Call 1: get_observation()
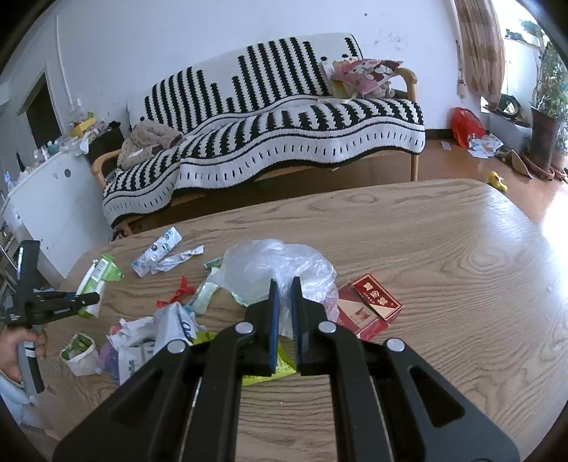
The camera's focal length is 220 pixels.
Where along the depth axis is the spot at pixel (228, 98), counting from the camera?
About 1072 mm
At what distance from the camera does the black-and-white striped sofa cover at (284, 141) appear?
About 770 mm
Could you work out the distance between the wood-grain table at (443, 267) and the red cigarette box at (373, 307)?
About 122 mm
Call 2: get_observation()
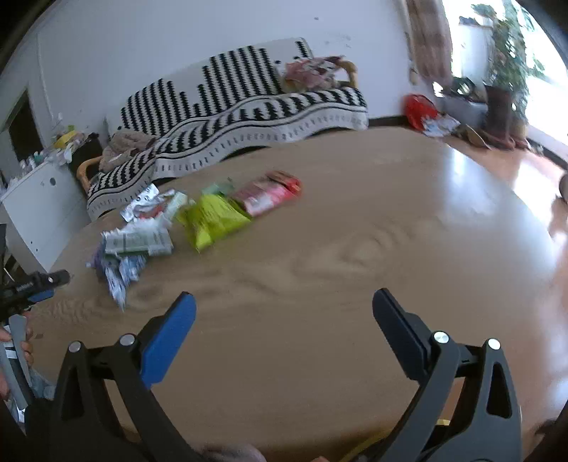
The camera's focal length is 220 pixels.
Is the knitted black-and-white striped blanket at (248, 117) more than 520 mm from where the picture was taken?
Yes
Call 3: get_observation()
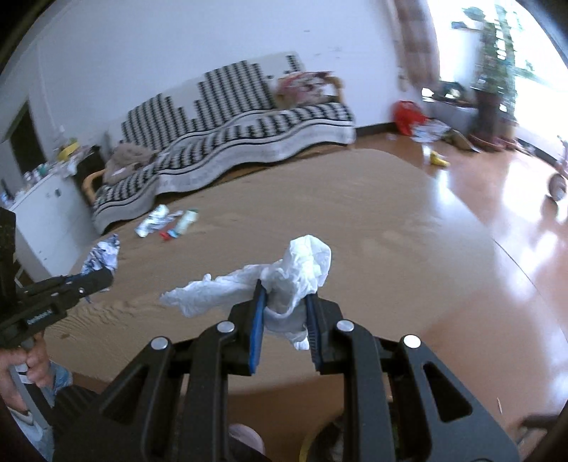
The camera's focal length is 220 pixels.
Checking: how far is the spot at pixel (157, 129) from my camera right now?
About 1261 mm
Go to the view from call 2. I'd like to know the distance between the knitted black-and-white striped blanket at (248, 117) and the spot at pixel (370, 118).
About 1352 mm
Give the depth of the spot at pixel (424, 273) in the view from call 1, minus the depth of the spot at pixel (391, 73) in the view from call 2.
-1219 mm
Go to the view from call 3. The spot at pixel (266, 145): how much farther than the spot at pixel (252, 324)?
About 941 mm
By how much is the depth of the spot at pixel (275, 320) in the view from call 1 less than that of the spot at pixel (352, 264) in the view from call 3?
213 mm
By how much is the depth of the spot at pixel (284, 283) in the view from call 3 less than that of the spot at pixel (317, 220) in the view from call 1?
226 mm
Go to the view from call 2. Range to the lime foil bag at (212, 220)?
About 253 mm
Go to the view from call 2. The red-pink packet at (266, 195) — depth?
About 287 mm
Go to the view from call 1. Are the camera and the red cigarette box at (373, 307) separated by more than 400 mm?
No
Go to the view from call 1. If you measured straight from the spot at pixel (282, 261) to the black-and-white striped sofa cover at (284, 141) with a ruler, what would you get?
About 731 mm
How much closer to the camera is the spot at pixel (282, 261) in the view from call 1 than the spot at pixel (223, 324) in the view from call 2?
46 mm
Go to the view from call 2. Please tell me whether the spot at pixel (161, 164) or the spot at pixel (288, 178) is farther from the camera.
The spot at pixel (161, 164)
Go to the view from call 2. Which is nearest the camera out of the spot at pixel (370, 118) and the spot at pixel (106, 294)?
The spot at pixel (106, 294)
